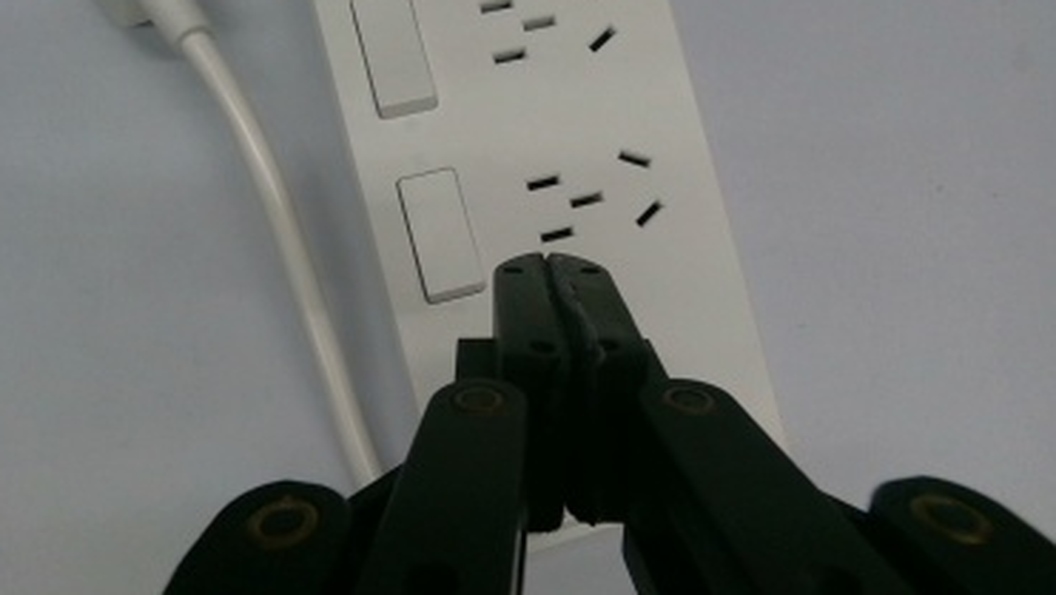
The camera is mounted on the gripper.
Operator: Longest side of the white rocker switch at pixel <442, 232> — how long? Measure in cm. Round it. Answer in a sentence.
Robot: That's around 3 cm.
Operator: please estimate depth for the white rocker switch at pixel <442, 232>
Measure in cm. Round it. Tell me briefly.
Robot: Somewhere near 14 cm.
